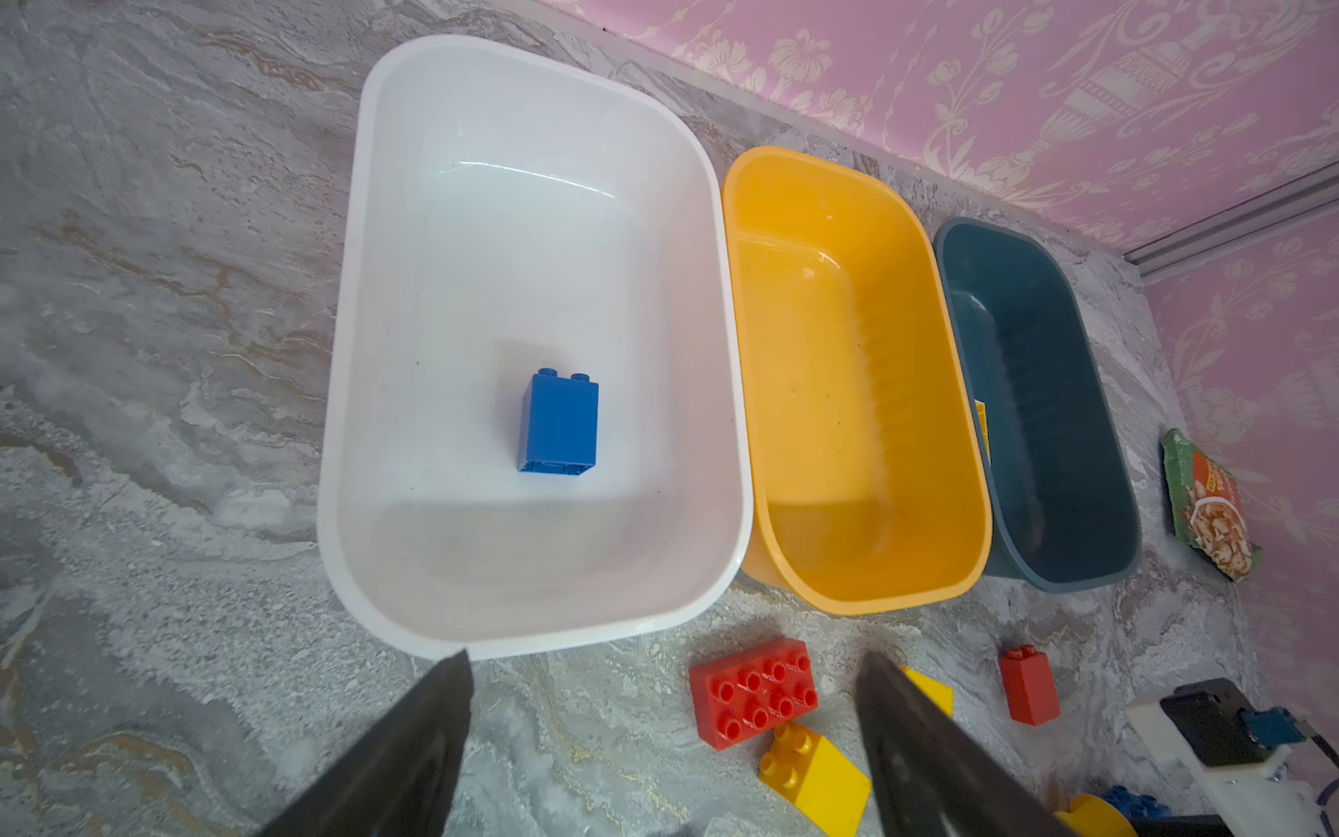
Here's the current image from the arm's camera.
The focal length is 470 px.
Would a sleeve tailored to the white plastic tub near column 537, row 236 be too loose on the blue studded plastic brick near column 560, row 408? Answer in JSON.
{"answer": "yes"}
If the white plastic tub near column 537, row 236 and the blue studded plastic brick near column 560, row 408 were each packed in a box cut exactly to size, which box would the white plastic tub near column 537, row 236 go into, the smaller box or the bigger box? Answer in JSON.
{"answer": "the bigger box"}
